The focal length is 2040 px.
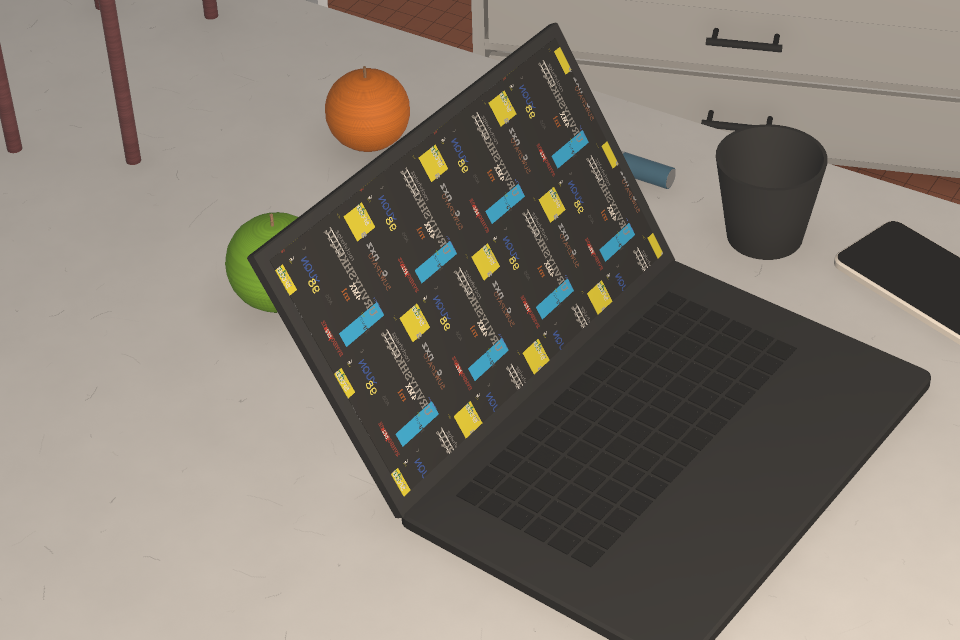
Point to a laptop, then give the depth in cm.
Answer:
(570,365), 148.1 cm

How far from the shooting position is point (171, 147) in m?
1.72

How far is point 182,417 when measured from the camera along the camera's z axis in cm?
146.7

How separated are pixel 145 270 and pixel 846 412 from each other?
21.74 inches

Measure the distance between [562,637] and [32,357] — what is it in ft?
1.56

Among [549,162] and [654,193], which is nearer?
[549,162]

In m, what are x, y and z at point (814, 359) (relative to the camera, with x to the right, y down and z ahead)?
(0.242, 0.029, 1.479)

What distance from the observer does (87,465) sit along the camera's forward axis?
1432 millimetres

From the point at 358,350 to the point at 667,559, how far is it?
24.6cm

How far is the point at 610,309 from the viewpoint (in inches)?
59.81

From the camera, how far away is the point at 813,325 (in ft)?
4.95

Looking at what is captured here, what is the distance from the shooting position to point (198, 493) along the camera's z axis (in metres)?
1.41

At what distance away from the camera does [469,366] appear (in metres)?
1.42

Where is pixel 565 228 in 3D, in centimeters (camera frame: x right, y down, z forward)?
(6.3, -6.7, 149.5)

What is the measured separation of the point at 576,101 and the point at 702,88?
4.666 ft

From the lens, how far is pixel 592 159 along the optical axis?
152.0cm

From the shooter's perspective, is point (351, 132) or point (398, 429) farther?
point (351, 132)

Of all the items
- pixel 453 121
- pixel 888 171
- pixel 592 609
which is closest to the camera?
pixel 592 609
